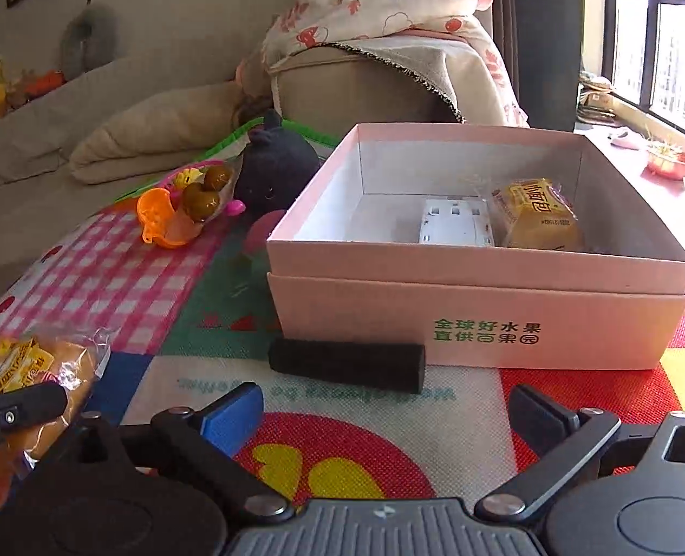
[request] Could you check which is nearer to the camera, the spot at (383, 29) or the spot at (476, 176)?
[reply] spot at (476, 176)
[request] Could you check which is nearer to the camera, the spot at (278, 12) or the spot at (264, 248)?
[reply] spot at (264, 248)
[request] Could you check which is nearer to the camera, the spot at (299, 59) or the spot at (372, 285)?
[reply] spot at (372, 285)
